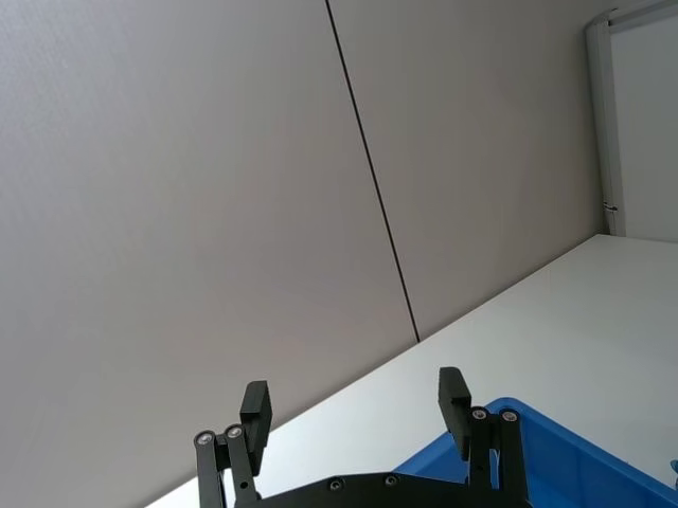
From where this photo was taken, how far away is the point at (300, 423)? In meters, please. 0.511 m
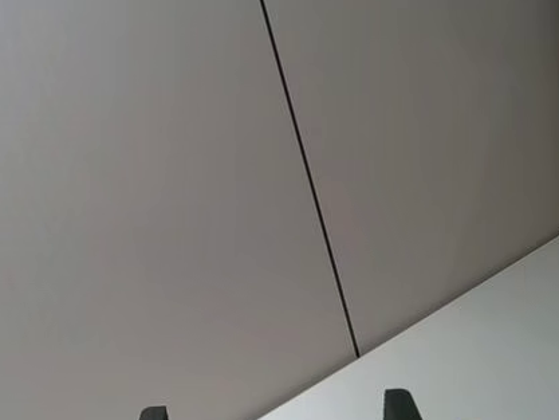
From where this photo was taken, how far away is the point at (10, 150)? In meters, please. 0.413 m
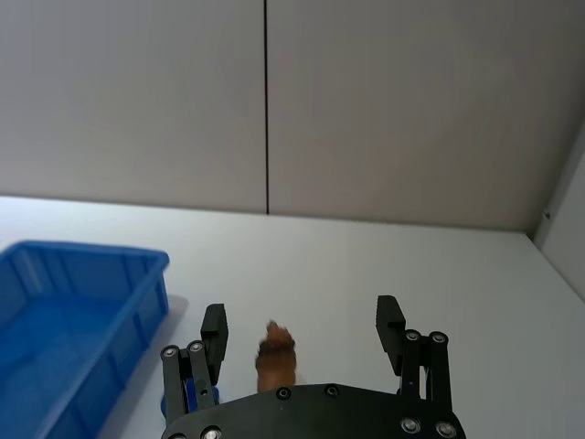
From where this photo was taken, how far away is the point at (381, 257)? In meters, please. 0.519 m
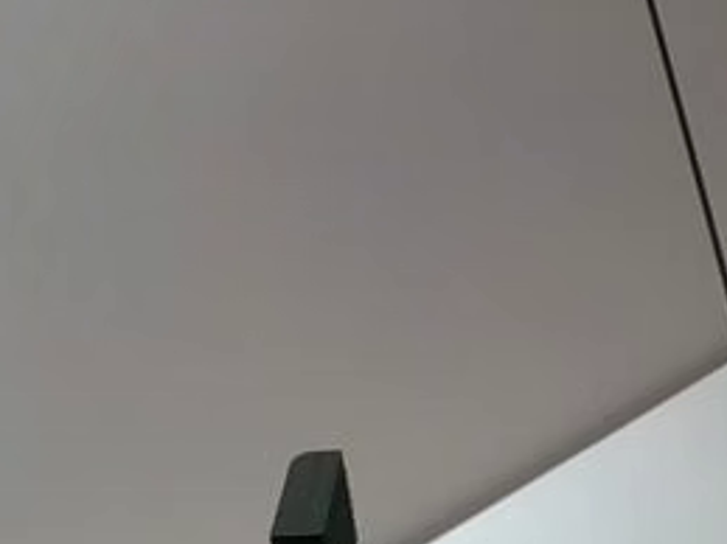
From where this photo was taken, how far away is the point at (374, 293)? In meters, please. 0.522 m
